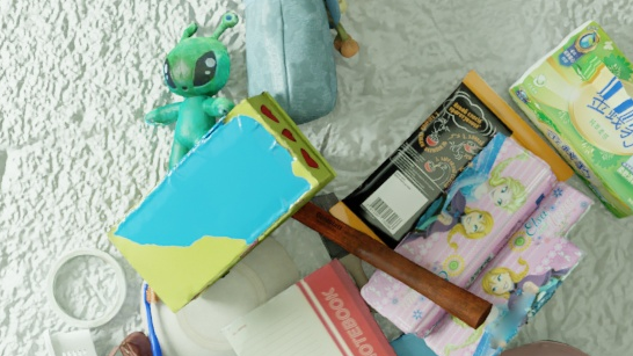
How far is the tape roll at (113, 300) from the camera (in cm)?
122.5
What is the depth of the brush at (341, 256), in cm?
120.1
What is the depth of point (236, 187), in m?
1.074
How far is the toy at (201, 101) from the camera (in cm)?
118.1
